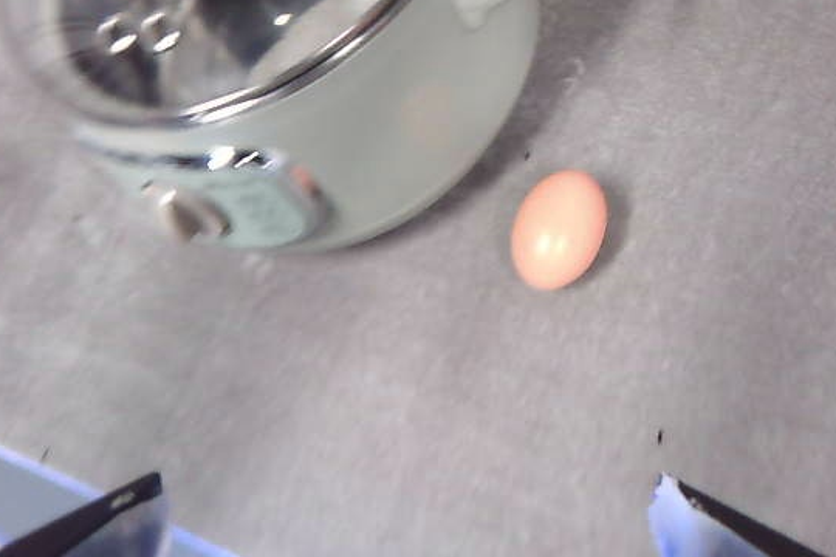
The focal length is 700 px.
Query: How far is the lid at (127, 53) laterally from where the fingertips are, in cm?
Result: To line the gripper up with the lid at (127, 53), it needs to move 11.4 centimeters left.
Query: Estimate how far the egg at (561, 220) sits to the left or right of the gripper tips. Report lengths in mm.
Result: The arm's lateral step to align the jaws with the egg at (561, 220) is 69 millimeters right.
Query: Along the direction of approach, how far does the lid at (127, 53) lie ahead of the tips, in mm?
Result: The approach depth from the fingertips to the lid at (127, 53) is about 191 millimeters.
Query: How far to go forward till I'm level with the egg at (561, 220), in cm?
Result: The forward distance from the fingertips along the tool axis to the egg at (561, 220) is 20.7 centimeters.
